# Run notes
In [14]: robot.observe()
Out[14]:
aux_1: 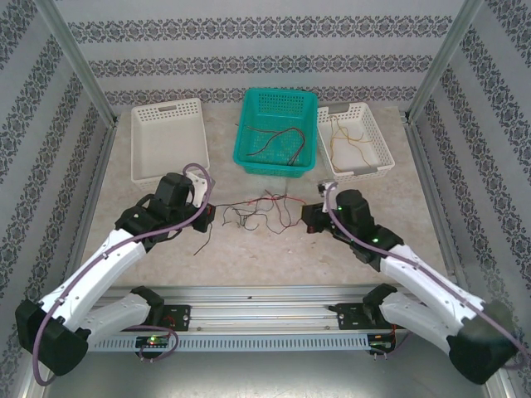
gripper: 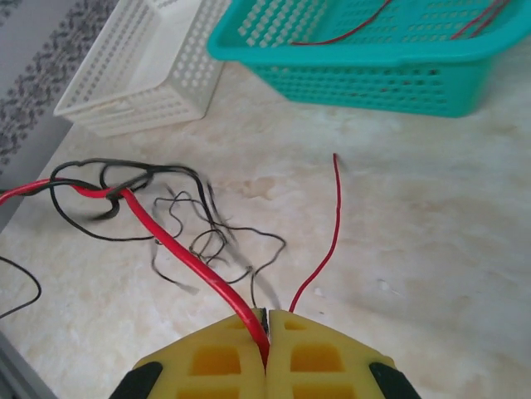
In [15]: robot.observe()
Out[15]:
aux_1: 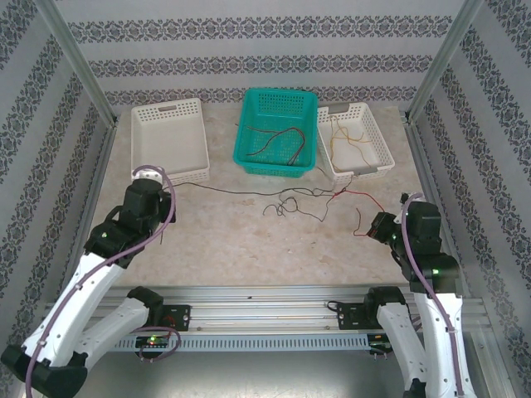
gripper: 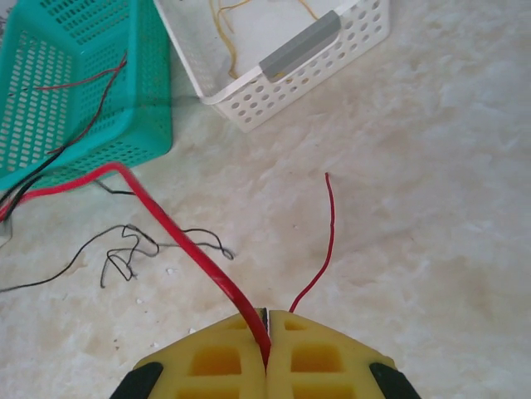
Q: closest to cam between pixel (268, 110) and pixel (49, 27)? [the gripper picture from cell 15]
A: Pixel (268, 110).
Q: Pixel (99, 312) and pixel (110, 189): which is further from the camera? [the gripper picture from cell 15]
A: Pixel (110, 189).
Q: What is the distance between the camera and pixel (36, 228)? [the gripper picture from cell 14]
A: 532 millimetres.
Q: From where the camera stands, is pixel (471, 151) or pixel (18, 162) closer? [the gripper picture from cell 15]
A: Pixel (471, 151).
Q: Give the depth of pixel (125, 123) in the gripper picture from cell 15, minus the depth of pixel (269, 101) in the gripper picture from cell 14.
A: -84 millimetres.
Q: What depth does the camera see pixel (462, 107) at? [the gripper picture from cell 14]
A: 250 millimetres.
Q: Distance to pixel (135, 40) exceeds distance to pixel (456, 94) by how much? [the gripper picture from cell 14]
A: 393 millimetres.
